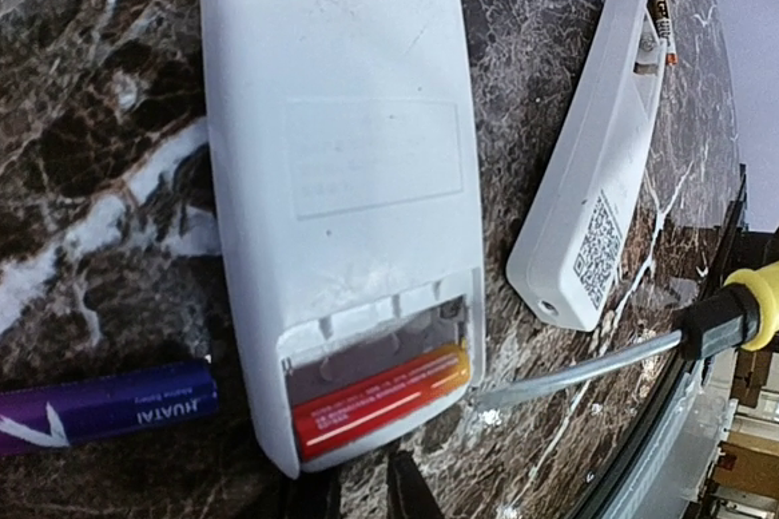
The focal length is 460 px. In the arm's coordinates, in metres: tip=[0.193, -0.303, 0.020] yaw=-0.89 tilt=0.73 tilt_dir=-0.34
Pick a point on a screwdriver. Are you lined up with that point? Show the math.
Screwdriver: pixel (744, 313)
Going straight down, the gripper lands at: (345, 456)
Gap right in the picture ≈ 0.053 m
Gap up in the picture ≈ 0.035 m
Picture right, in the arm's axes = (cos(yaw), sin(yaw)) = (cos(-0.89), sin(-0.89)) = (0.629, -0.777)
Picture up, in the arm's axes = (-sin(yaw), cos(yaw)) = (0.777, 0.629)
Move = gap right · picture right + gap up · picture up = 0.053 · (0.629, -0.777) + 0.035 · (0.777, 0.629) = (0.061, -0.019) m
Target = tip + move = (0.193, -0.303) + (0.061, -0.019) = (0.254, -0.322) m
Length of the move = √(0.061² + (-0.019)²) = 0.064 m
Lined up (within 0.02 m)? 0.064 ≥ 0.02, so no
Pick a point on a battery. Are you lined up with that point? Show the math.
Battery: pixel (67, 413)
Going straight down, the gripper lands at: (345, 456)
Gap right in the picture ≈ -0.058 m
Gap up in the picture ≈ 0.029 m
Picture right, in the arm's axes = (cos(yaw), sin(yaw)) = (cos(-0.89), sin(-0.89)) = (0.629, -0.777)
Picture up, in the arm's axes = (-sin(yaw), cos(yaw)) = (0.777, 0.629)
Move = gap right · picture right + gap up · picture up = -0.058 · (0.629, -0.777) + 0.029 · (0.777, 0.629) = (-0.014, 0.063) m
Target = tip + move = (0.193, -0.303) + (-0.014, 0.063) = (0.179, -0.240) m
Length of the move = √((-0.014)² + 0.063²) = 0.065 m
Lined up (within 0.02 m)? 0.065 ≥ 0.02, so no
